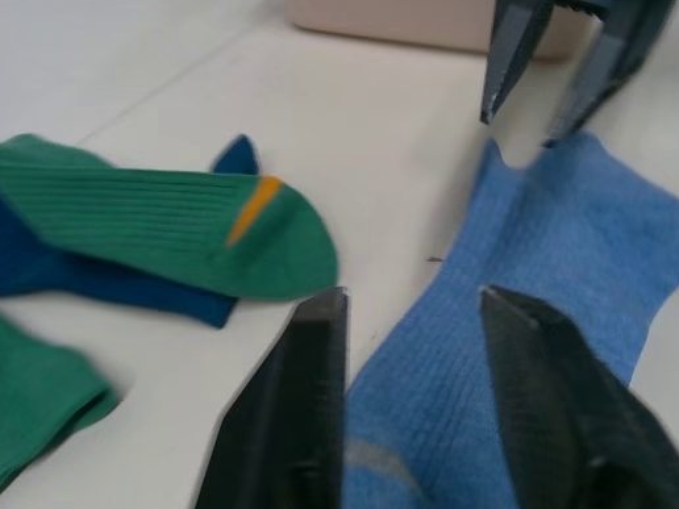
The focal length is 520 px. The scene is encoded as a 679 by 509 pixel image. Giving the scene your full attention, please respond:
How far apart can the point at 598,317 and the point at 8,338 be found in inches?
9.00

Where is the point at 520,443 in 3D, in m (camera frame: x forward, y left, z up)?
(0.077, -0.027, -0.029)

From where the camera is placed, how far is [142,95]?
0.36 m

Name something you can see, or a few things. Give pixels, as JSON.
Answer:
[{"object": "light blue sock", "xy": [465, 339]}]

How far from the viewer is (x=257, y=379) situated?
0.240 ft

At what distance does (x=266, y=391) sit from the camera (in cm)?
7.0

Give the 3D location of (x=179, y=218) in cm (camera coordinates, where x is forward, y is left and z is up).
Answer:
(21.3, 6.4, 1.4)

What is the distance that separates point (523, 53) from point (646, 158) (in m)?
0.15

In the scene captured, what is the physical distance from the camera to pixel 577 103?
0.529 ft

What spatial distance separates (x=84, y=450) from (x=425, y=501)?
0.390 feet

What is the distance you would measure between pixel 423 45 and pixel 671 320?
250mm

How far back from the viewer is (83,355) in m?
0.21

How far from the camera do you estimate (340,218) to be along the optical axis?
25.2 centimetres

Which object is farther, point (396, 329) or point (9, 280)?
point (9, 280)

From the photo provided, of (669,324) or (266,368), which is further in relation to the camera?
(669,324)

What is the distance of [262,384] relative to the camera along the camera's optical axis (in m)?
0.07

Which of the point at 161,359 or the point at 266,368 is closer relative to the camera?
the point at 266,368

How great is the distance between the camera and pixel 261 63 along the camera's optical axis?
1.237ft
